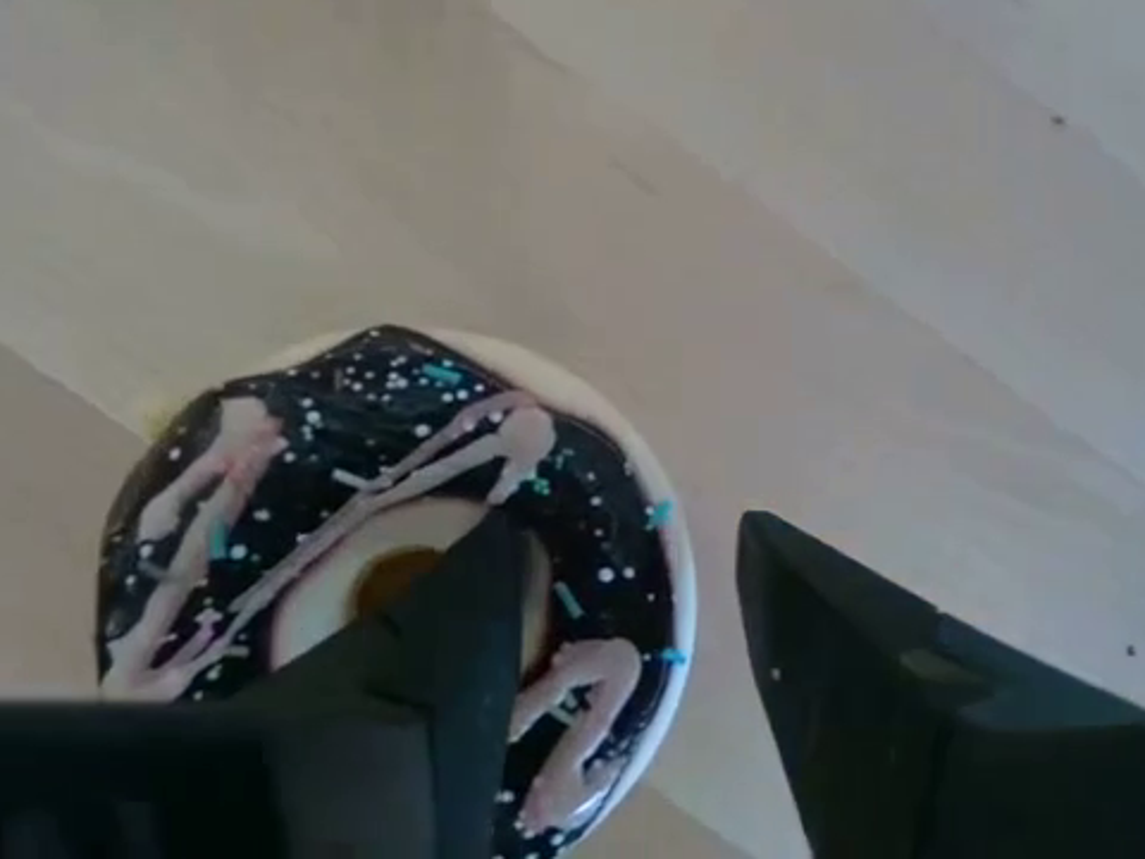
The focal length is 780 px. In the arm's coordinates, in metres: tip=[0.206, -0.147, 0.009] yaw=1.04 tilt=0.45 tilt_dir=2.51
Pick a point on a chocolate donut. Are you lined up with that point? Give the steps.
Chocolate donut: pixel (592, 600)
Going straight down, the gripper lands at: (648, 560)
Error right in the image ~ -0.008 m
Error up in the image ~ -0.005 m
Image right, in the arm's axes = (cos(yaw), sin(yaw)) = (cos(1.04), sin(1.04)) = (0.506, 0.862)
Image up, in the arm's axes = (-sin(yaw), cos(yaw)) = (-0.862, 0.506)
Move = error right * image right + error up * image up = -0.008 * (0.506, 0.862) + (-0.005) * (-0.862, 0.506) = (0.000, -0.009) m
New position = tip + move = (0.206, -0.147) + (0.000, -0.009) = (0.206, -0.156) m
Distance to move = sqrt(0.000**2 + (-0.009)**2) = 0.009 m
Lined up (within 0.02 m)? 0.009 < 0.02, so yes
